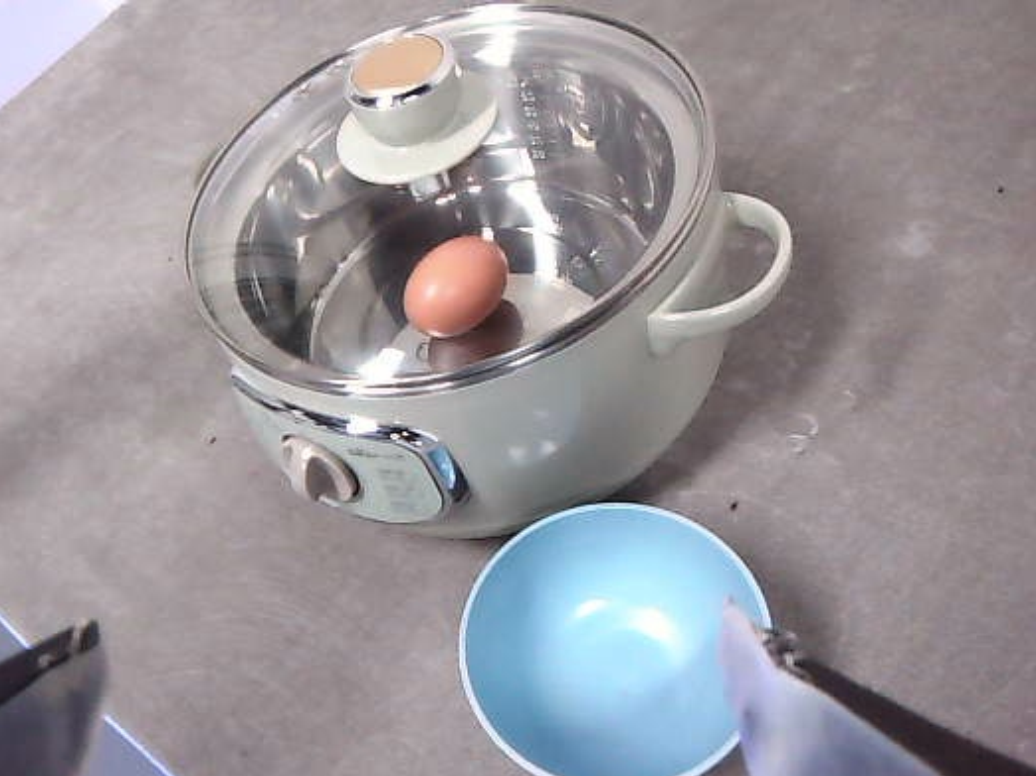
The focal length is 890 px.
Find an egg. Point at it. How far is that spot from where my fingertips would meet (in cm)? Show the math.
Where the fingertips would meet: pixel (421, 644), depth ≈ 13.4 cm
Egg: pixel (456, 286), depth ≈ 43.2 cm
Ahead = object depth − fingertip depth = 43.2 − 13.4 = 29.8 cm
Right of the fingertips ≈ 1.7 cm
Down from the fingertips ≈ -11.6 cm
Distance = √(ahead² + right² + down²) = √(29.8² + 1.7² + (-11.6)²) = 32.0 cm
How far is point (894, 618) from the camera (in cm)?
37.6
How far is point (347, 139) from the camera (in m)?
0.374
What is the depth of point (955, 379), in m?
0.426
